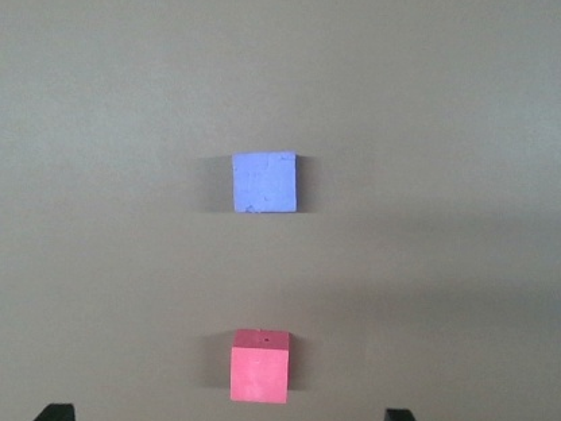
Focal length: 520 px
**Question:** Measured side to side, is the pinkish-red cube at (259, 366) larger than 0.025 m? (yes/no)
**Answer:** yes

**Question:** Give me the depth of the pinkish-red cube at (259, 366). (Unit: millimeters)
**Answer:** ~548 mm

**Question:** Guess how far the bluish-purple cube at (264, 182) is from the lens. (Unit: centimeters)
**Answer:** ~52 cm

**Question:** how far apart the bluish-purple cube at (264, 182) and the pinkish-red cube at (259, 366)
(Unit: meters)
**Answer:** ~0.19 m

